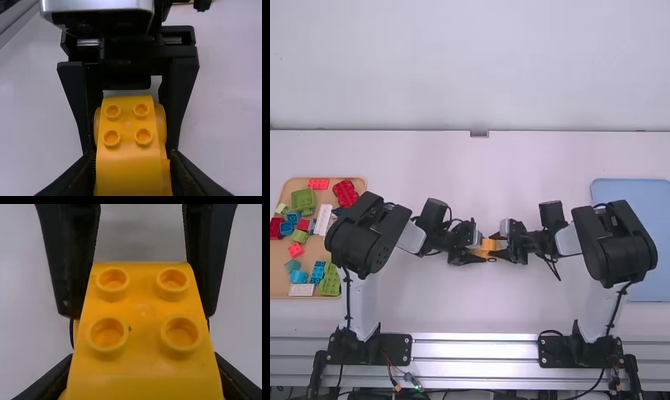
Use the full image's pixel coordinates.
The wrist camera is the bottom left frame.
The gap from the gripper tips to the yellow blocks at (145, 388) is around 52 millimeters.
